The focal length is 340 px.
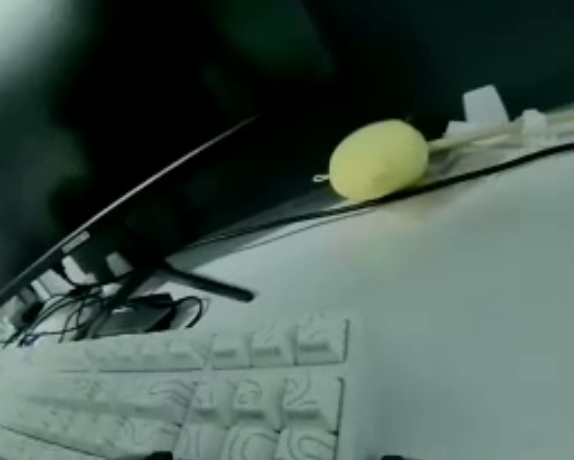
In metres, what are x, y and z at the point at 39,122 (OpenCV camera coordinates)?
(-0.236, -0.114, 0.286)

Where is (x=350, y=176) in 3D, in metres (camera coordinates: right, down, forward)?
(0.057, -0.049, 0.307)

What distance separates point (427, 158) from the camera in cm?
28.5

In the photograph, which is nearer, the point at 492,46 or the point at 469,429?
the point at 469,429

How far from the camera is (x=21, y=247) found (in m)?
0.34

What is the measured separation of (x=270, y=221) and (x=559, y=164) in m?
0.29

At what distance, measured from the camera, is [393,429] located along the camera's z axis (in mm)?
116

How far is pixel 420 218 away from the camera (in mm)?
259

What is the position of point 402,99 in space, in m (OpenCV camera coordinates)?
(0.114, -0.132, 0.332)

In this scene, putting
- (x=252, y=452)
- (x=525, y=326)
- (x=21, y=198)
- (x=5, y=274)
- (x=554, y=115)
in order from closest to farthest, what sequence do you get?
(x=252, y=452) < (x=525, y=326) < (x=554, y=115) < (x=21, y=198) < (x=5, y=274)

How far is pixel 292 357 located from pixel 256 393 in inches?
0.64

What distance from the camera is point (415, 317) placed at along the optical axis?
0.553 ft

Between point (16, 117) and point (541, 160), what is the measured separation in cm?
47.8

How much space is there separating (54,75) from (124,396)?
0.30 meters

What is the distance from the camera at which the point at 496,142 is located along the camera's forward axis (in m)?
0.29

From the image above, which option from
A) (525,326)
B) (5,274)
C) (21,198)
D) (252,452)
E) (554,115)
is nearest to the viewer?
(252,452)

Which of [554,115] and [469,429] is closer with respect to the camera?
[469,429]

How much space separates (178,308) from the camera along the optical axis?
1.016 ft

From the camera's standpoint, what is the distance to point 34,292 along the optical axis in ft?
1.67

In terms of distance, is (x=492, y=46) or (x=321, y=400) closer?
(x=321, y=400)

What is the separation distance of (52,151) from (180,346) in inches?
11.42

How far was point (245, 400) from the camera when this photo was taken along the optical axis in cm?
9.3
